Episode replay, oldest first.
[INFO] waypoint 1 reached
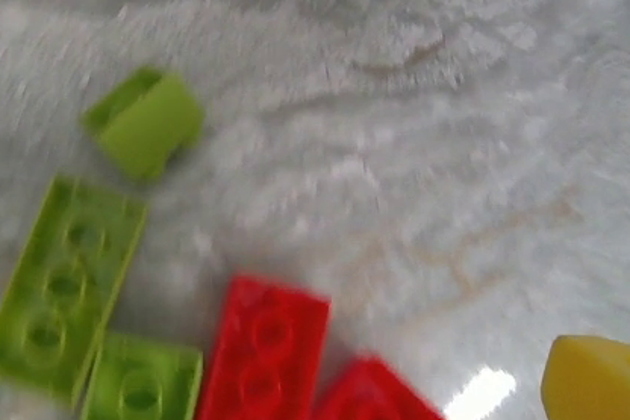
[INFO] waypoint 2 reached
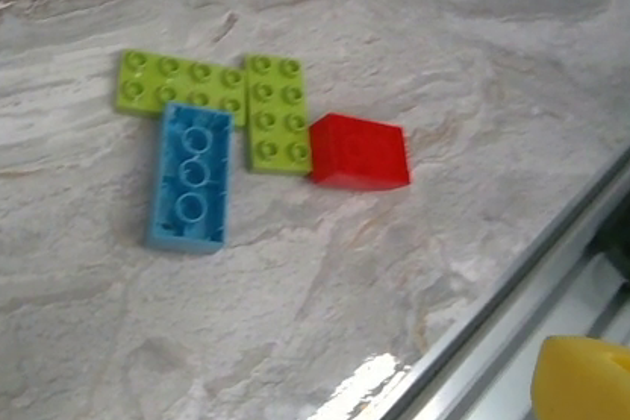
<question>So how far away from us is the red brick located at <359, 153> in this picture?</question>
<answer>294mm</answer>
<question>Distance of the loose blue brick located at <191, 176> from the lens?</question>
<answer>271mm</answer>
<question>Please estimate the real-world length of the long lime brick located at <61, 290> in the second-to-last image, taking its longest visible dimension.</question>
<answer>63mm</answer>
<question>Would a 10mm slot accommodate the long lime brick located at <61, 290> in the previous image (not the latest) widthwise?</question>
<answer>no</answer>
